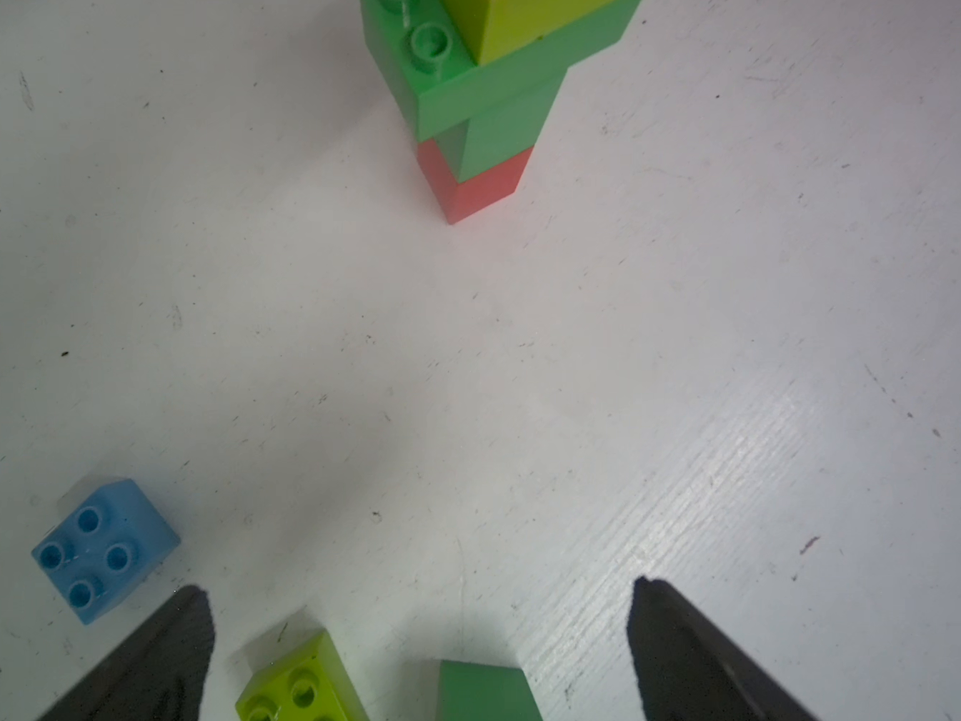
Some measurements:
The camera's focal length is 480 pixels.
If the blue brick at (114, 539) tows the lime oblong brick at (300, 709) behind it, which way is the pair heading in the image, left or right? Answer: left
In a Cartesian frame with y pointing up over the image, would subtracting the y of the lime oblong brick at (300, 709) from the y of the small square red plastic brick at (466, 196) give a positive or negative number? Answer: positive
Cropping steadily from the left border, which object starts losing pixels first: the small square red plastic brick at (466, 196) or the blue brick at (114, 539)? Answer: the blue brick
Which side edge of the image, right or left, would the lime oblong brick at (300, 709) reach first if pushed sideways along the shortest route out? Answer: left
